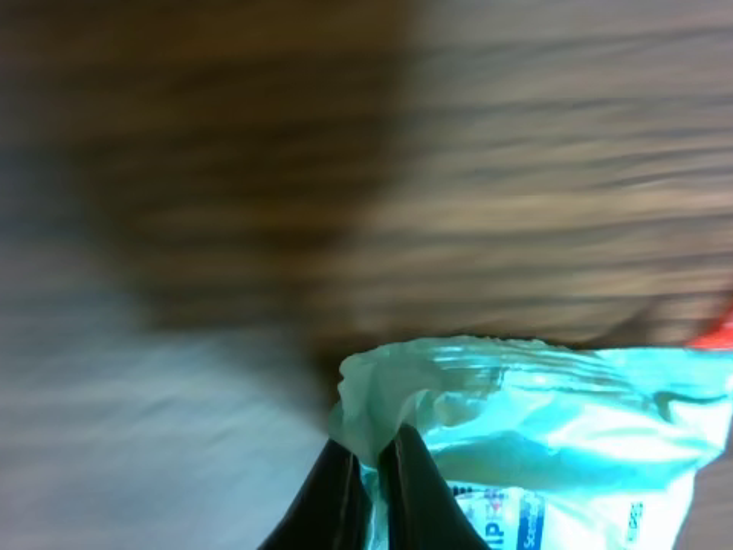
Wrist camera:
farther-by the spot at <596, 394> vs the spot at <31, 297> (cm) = 3.1
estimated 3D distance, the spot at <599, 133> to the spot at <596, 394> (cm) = 5.6
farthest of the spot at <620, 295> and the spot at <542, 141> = spot at <620, 295>
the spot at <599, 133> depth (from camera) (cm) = 8.0
